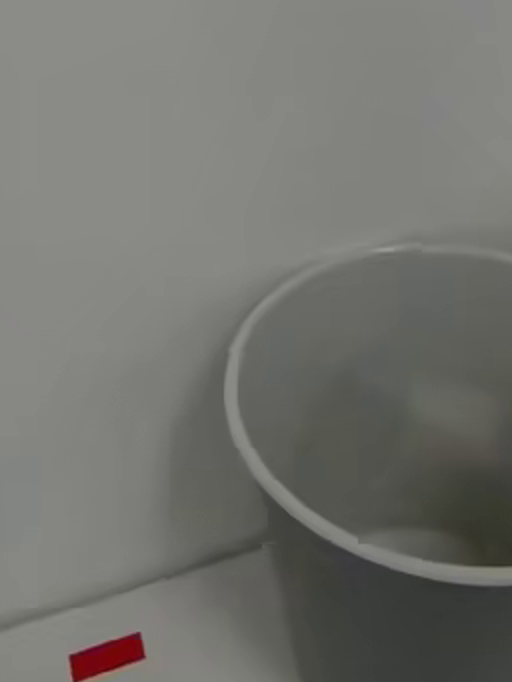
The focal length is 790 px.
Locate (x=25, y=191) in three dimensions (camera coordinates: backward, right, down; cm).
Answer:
(-36.0, -10.8, -7.0)

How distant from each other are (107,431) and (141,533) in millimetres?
97

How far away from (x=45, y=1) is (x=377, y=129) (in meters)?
0.18

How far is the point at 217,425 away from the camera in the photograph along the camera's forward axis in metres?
0.49

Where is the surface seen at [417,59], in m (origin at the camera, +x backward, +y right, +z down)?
(-0.386, 0.083, -0.144)

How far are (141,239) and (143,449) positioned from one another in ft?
0.48

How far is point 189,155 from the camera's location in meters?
0.38

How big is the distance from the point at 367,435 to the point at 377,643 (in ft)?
0.51

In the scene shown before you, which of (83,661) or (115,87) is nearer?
(115,87)

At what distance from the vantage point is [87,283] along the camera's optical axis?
15.74 inches

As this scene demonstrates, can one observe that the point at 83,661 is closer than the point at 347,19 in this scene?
No

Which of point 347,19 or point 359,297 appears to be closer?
point 347,19

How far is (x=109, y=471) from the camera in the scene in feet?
1.59

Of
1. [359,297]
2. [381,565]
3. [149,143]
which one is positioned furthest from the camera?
[359,297]

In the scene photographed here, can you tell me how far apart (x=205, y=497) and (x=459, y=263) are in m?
0.22

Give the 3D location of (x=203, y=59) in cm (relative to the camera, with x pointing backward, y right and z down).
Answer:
(-35.0, -2.5, -13.0)

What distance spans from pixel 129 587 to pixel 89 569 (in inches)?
1.49

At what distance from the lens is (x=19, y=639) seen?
531 millimetres

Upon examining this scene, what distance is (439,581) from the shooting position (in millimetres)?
302

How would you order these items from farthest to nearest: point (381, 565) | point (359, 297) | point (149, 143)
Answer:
point (359, 297), point (149, 143), point (381, 565)

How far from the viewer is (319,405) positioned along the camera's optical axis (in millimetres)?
471

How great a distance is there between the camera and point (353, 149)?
1.324 feet

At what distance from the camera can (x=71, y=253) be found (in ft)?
1.27
